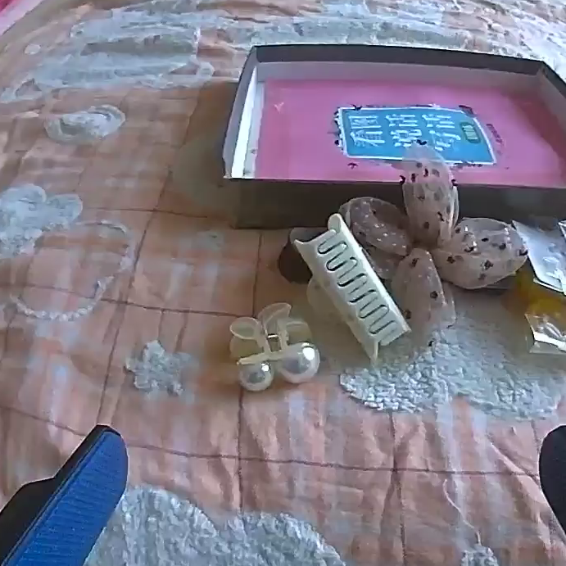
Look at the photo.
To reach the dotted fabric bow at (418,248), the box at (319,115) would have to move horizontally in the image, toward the right.
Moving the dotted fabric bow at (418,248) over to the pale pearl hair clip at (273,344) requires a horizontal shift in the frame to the left.
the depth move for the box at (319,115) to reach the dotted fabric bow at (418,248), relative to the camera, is closer
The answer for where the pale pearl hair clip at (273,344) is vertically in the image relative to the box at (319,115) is down.
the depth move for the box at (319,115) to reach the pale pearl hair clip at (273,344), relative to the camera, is closer
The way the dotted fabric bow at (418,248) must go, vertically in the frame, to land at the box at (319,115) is up.
